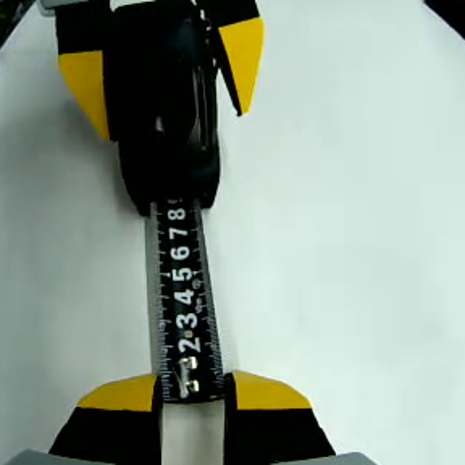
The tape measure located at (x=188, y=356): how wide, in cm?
Around 2.4cm.
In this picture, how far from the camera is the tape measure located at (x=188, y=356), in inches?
Around 4.6in.
